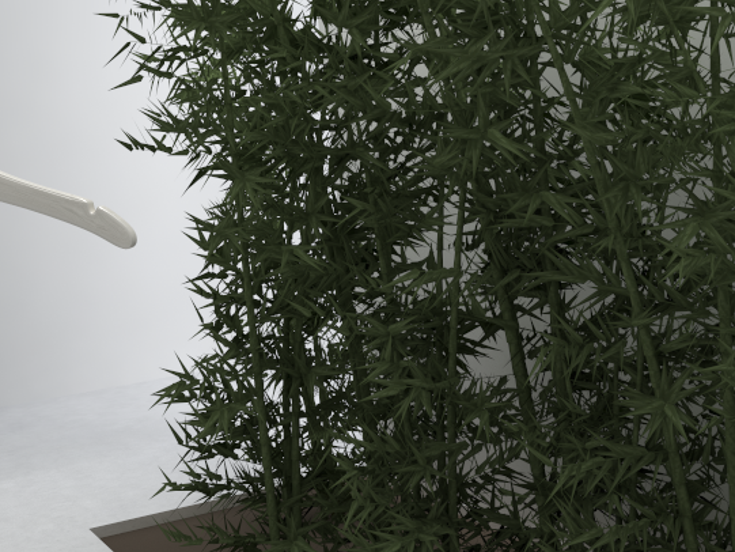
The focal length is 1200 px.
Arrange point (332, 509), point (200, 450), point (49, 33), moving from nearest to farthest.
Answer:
point (332, 509), point (200, 450), point (49, 33)

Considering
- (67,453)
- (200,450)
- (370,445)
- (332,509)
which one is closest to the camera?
(370,445)

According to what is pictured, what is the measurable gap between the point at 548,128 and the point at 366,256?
0.86 metres

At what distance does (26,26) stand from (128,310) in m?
2.11

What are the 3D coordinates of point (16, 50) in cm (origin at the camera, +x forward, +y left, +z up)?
(818, 241, 155)

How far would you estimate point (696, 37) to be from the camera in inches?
130

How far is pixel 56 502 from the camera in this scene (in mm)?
5538

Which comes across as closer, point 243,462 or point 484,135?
point 484,135

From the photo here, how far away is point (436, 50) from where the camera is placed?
9.05ft

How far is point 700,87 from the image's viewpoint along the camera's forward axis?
2385 mm

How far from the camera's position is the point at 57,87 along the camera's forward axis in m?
8.31

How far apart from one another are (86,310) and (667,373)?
6160 mm

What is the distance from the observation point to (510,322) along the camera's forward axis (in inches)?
128

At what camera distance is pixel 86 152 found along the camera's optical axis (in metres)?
8.42

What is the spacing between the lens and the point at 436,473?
3279 mm

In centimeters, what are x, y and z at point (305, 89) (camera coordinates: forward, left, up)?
(339, 18, 53)

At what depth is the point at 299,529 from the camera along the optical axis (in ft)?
12.4

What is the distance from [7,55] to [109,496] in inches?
152

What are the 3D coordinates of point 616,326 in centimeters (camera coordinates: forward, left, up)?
(285, -58, -12)

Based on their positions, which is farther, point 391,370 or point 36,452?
point 36,452

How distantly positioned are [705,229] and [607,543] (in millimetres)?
896

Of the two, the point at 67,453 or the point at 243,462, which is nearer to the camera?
the point at 243,462

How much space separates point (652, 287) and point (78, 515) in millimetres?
3287
